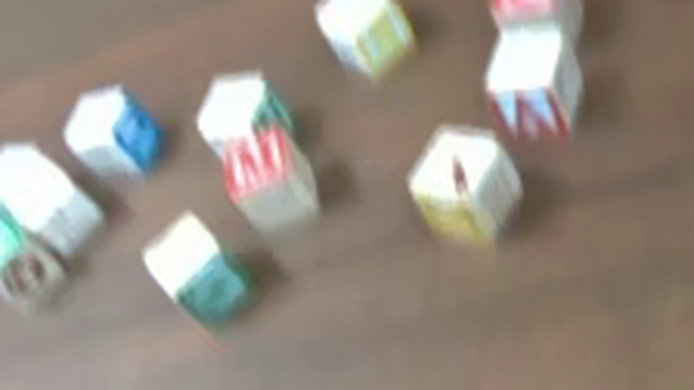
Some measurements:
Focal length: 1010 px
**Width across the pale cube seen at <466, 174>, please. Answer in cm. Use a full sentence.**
Side to side, the width of the pale cube seen at <466, 174> is about 4.2 cm.

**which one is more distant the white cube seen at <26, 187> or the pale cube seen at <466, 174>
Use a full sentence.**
Of the white cube seen at <26, 187> and the pale cube seen at <466, 174>, the more distant from the viewpoint is the white cube.

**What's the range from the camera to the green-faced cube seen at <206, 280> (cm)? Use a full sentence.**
Relative to the camera, the green-faced cube seen at <206, 280> sits at a depth of 43.2 cm.

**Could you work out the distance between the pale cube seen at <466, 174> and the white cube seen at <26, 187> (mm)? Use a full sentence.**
The actual distance between the pale cube seen at <466, 174> and the white cube seen at <26, 187> is close to 254 mm.

